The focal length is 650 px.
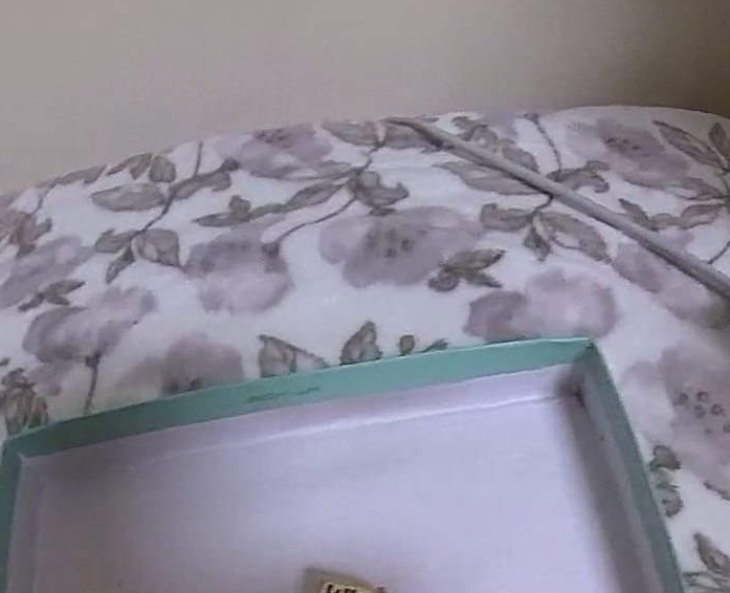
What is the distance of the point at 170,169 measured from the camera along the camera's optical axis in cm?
38.9

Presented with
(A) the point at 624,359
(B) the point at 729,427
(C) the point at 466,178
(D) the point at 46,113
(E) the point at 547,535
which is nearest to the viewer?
(E) the point at 547,535

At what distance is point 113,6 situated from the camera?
1.169 ft

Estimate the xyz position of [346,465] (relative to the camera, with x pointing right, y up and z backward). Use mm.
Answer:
(-7, -62, -230)

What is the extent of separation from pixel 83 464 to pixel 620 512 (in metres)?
0.207

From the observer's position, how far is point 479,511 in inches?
8.36

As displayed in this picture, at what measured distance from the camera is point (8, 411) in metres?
0.271

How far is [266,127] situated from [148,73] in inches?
3.42

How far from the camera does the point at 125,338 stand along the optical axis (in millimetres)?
291

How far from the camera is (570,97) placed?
420 mm

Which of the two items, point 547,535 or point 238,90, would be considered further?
point 238,90

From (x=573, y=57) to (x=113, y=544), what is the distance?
0.390 meters

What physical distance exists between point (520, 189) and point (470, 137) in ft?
0.188

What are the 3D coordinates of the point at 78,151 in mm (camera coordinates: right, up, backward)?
(-194, 112, -413)

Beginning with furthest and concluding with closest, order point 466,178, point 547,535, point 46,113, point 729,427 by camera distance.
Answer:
point 46,113 > point 466,178 > point 729,427 > point 547,535

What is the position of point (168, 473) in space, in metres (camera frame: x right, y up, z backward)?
(-0.077, -0.065, -0.235)

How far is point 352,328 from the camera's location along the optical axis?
28.0cm

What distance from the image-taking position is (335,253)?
0.314 metres

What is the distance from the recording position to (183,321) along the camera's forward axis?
0.294 m

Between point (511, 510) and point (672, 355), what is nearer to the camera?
point (511, 510)

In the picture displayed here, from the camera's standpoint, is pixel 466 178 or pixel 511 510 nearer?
pixel 511 510

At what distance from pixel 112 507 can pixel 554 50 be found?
0.372m

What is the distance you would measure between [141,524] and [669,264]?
0.266 meters
